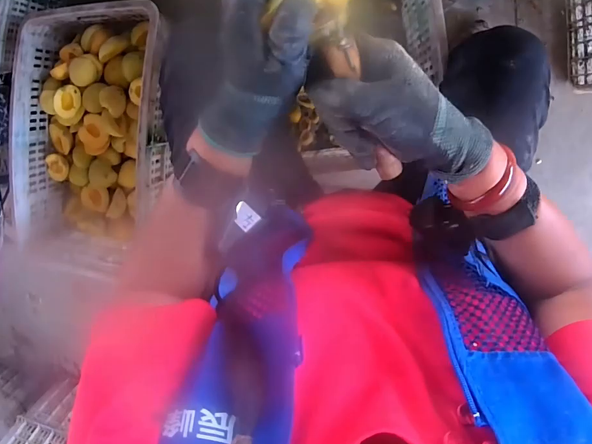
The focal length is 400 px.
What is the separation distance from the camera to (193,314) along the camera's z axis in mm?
278

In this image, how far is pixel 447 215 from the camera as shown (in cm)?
33.1

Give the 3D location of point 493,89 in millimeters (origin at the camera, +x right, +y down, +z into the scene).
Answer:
(213, -145, 379)

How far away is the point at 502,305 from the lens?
10.76 inches

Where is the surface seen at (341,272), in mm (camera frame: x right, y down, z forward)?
(37, 42, 328)

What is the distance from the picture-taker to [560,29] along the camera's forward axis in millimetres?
747

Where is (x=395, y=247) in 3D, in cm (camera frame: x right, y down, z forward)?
(9.4, 2.4, 36.9)

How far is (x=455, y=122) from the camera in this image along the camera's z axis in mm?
261

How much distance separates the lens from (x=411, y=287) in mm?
305

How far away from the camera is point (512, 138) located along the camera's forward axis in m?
0.40

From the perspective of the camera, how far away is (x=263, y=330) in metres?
0.25

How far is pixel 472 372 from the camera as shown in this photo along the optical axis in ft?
0.68
